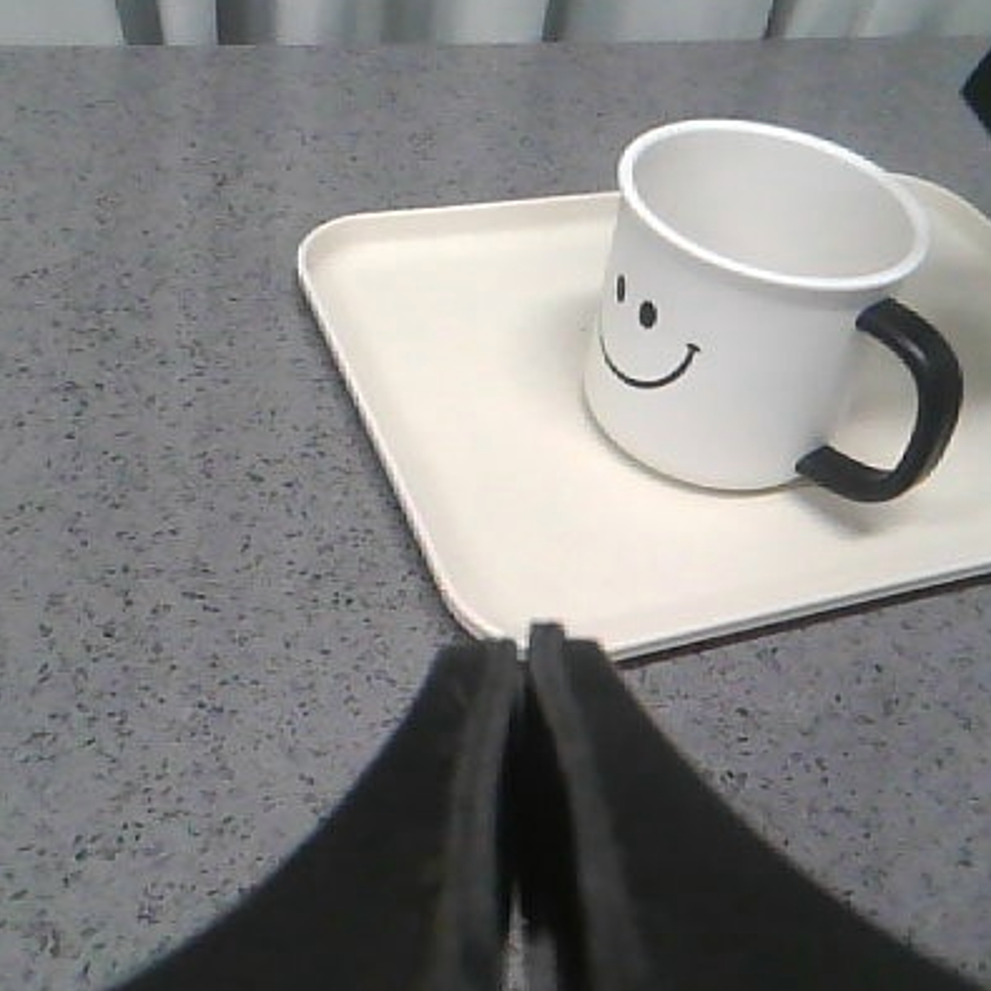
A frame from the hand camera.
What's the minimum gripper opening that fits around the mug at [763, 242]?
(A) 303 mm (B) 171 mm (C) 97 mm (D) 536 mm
C
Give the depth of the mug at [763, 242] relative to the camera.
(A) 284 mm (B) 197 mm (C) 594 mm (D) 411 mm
D
